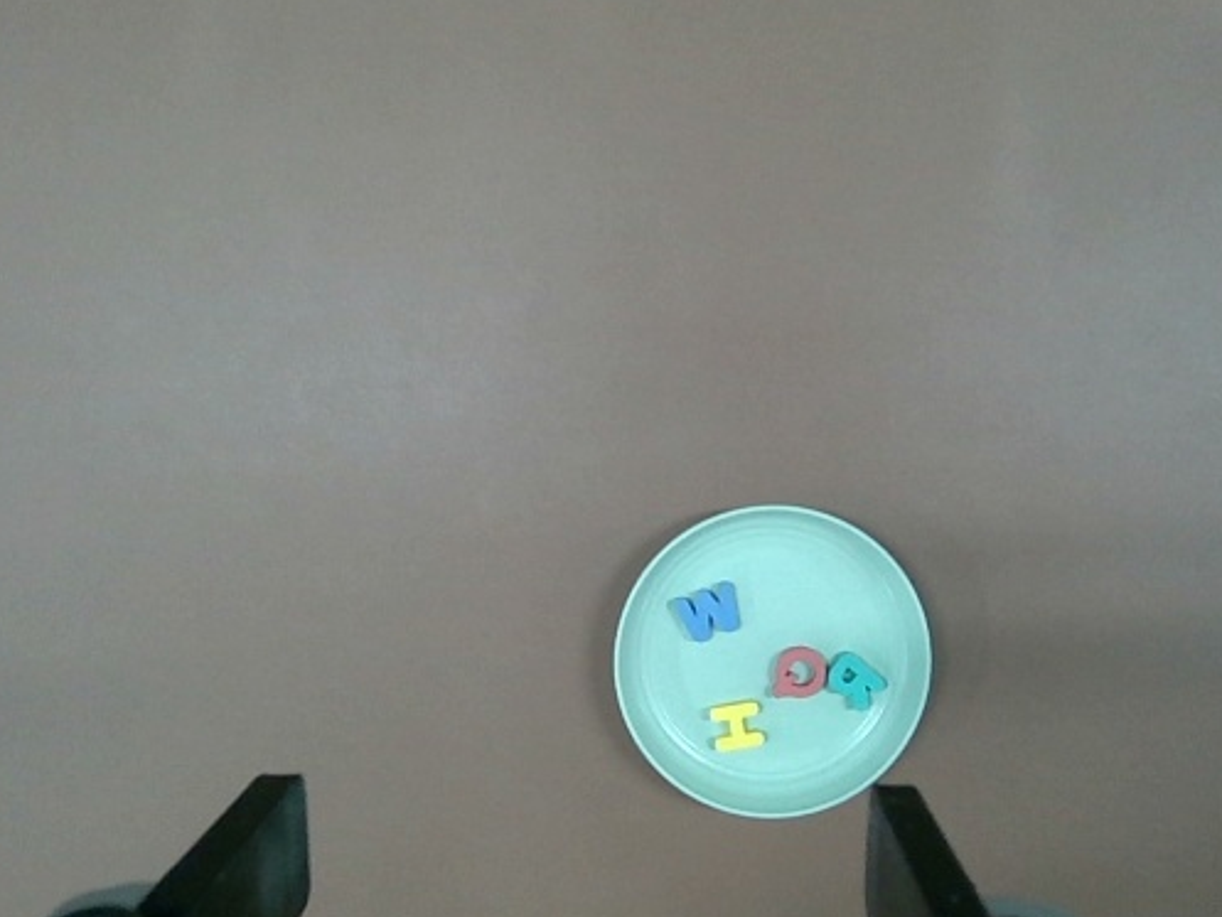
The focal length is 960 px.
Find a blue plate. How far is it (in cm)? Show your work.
Location: (770, 731)
Opposite edges: (615, 662), (928, 662)
Size in pixels = 928 - 615 = 313 px
True size ≈ 19.7 cm
Distance = focal length * true size / size in pixels = 960 * 19.7 / 313 = 60.4 cm
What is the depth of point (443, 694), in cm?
62.7
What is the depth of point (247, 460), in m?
0.621
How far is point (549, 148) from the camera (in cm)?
61.3
